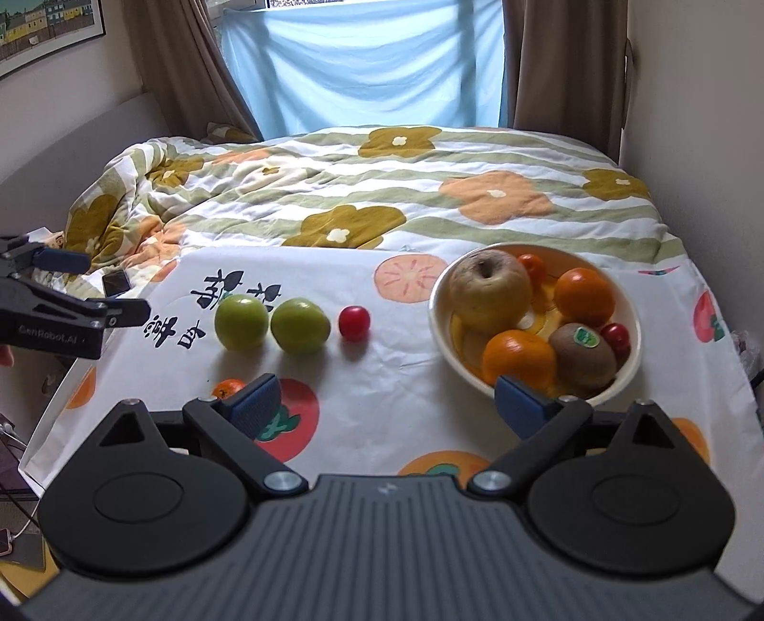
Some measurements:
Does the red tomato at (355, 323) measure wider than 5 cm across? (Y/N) N
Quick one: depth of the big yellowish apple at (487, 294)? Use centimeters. I'd say 27.8 cm.
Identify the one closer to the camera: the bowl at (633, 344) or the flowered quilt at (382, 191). The nearer one is the bowl.
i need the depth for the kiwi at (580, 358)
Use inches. Around 9.7 in.
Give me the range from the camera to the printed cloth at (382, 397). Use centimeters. 28.8 cm from the camera.
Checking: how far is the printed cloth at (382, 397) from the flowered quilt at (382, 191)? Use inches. The distance is about 28.0 in.
